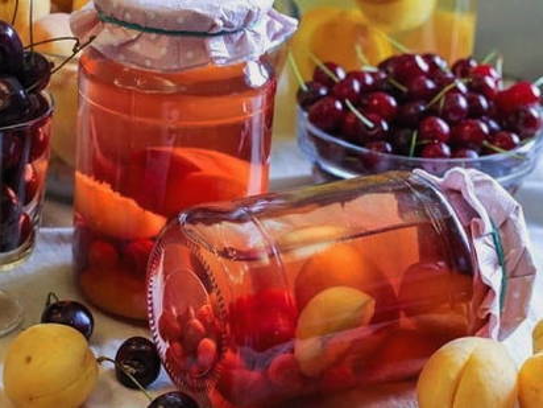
the large glass jar of compote at <332, 284> length estimate: 0.18 m
the yellow apricot at <49, 367> width estimate: 0.04 m
depth of the yellow apricot at <49, 367>: 0.88 m
depth to the large glass jar of compote at <332, 284>: 0.89 m
the orange apricot slice at <114, 211> z distance from camera: 0.98 m
the large glass jar of compote at <332, 284> width: 0.10 m
the fabric jar cover at <492, 247> range from camera: 0.91 m
the orange apricot slice at <114, 211> tip-to-tip length: 0.05 m
